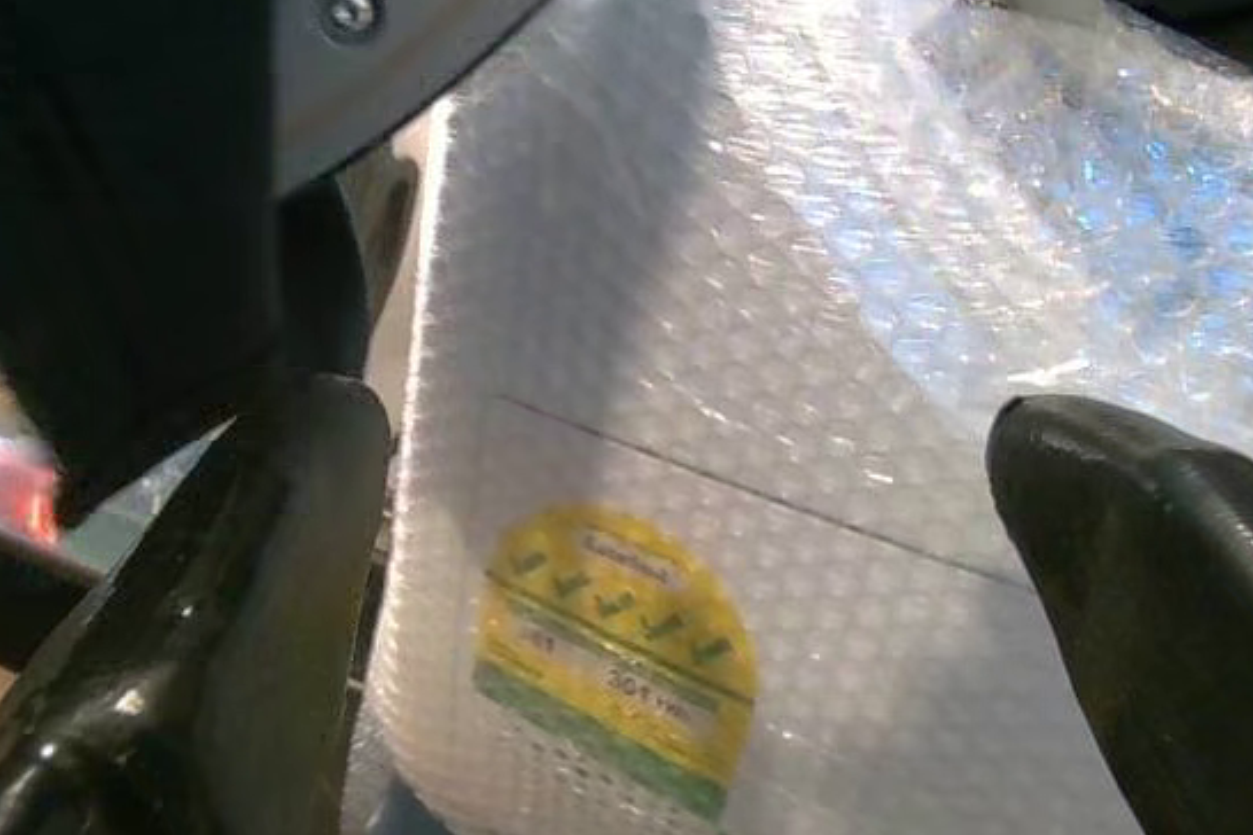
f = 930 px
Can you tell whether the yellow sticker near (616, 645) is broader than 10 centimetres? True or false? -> False
